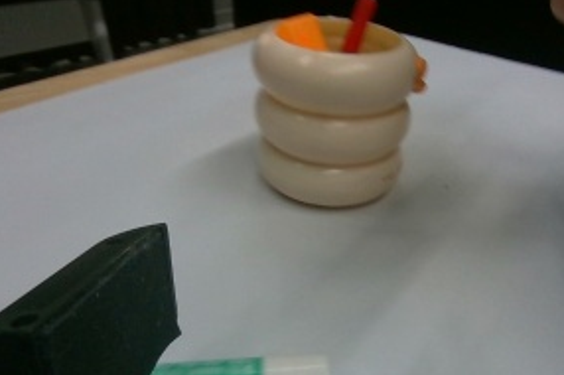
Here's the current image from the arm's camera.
If a scanner read this picture from top to bottom, which of the red pen near column 355, row 32 or the cup near column 332, row 109 would get scanned last? Return JSON. -> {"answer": "the cup"}
Compared with the cup near column 332, row 109, does the red pen near column 355, row 32 have more room between it and the photo's top edge? Return JSON. -> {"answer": "no"}
